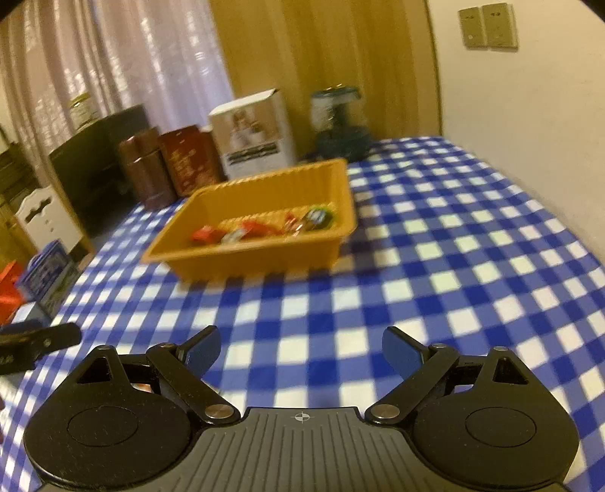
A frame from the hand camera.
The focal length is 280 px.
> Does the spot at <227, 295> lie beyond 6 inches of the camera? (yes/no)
yes
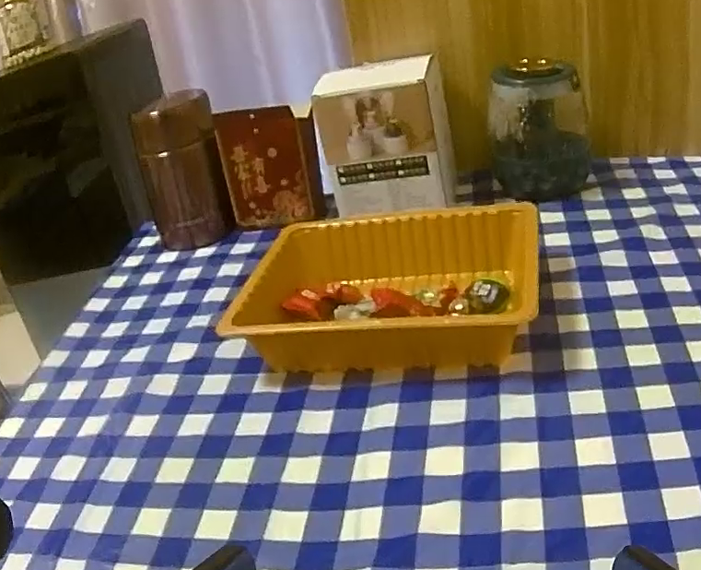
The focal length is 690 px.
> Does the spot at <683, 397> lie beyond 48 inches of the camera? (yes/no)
no
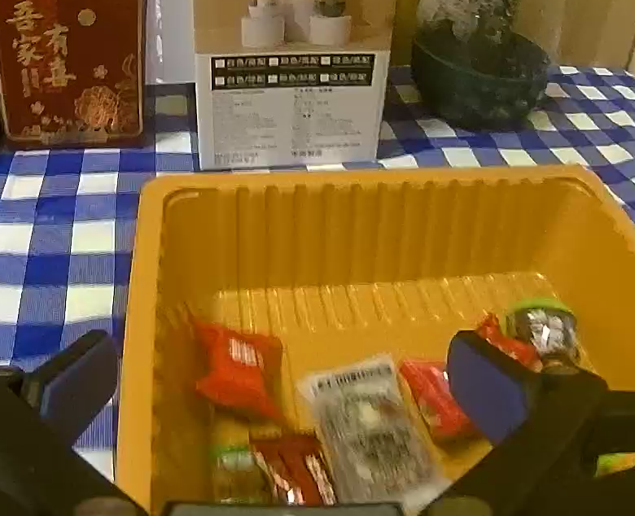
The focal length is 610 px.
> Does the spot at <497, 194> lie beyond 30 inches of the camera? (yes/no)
no
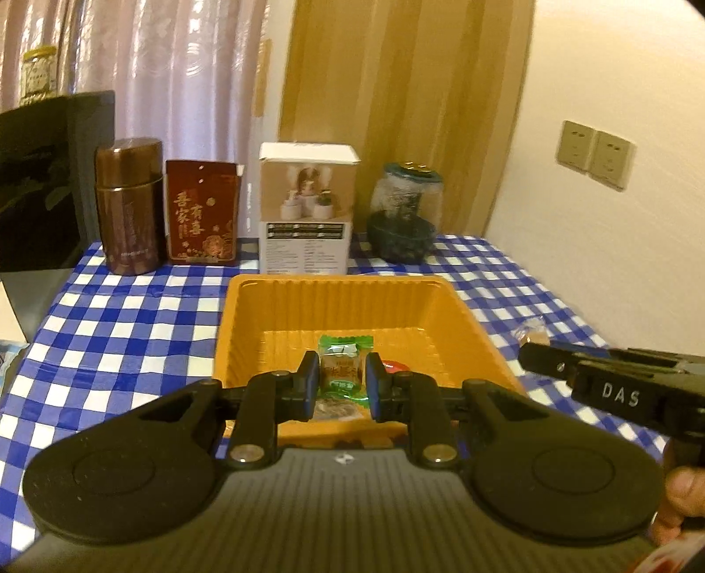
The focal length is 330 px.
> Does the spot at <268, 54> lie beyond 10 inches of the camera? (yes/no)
yes
